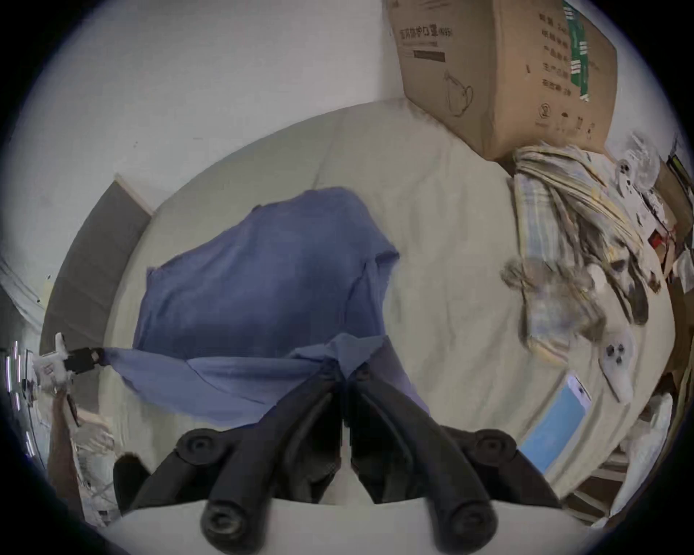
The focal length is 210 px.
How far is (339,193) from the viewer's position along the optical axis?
36.0 centimetres

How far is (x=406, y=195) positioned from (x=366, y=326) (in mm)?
227

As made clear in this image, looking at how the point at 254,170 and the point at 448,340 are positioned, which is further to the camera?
the point at 254,170

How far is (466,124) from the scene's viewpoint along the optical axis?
1.135 ft

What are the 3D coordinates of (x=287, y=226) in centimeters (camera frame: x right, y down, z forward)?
(-10.3, -8.8, 34.0)

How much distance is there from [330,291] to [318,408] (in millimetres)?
196

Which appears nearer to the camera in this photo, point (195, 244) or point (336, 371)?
point (336, 371)

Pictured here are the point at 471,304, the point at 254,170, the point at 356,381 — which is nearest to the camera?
the point at 356,381

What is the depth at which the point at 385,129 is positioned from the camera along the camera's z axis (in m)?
0.47

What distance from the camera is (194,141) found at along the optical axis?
2.100ft

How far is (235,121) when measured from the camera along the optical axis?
631 millimetres

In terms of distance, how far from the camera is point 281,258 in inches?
12.13

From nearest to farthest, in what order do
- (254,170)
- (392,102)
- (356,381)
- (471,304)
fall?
(356,381) < (471,304) < (254,170) < (392,102)

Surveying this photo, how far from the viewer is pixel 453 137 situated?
0.39m

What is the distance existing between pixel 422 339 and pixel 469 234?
16.5cm

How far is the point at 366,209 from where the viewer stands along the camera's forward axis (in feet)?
1.06

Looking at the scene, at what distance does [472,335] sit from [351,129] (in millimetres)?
603

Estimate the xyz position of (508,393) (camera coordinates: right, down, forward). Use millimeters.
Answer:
(176, 127, 156)

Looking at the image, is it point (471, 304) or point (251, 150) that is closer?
point (471, 304)

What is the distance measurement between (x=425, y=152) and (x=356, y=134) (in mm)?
223

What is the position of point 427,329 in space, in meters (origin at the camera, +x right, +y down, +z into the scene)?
(0.091, 0.059, 0.217)

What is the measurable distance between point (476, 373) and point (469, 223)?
20.9 centimetres

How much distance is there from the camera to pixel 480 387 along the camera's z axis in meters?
0.17
